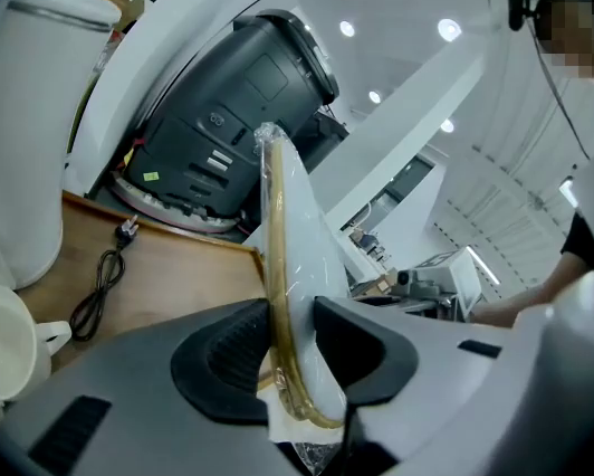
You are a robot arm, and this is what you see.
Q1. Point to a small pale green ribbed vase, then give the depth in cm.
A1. no small pale green ribbed vase visible

Q2. Estimate the camera's range to the dark appliance located at (243,117). (Unit: cm)
A2. 54.5

Q3. Identify whichever of the surface at (332,312) and the surface at (384,232) lies farther from the camera.
A3. surface at (384,232)

Q4. how far is the surface at (232,239) from the surface at (195,293) in real life
(Unit: cm)
A4. 84.1

